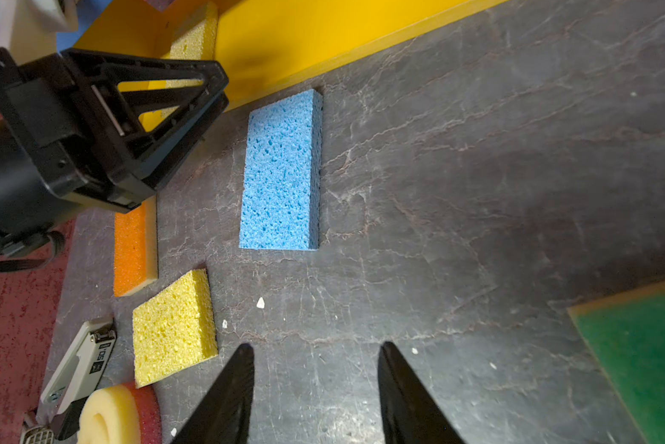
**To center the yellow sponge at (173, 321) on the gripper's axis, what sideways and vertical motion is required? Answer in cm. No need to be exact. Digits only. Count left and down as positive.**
(14, 14)

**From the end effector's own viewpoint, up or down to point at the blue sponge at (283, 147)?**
up

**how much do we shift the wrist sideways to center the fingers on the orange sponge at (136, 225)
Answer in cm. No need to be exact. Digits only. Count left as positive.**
22

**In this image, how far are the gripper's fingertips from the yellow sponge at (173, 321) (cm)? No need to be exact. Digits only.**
24

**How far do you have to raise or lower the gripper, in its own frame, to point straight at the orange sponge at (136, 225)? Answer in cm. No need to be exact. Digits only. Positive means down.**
10

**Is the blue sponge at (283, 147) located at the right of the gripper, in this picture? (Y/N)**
N

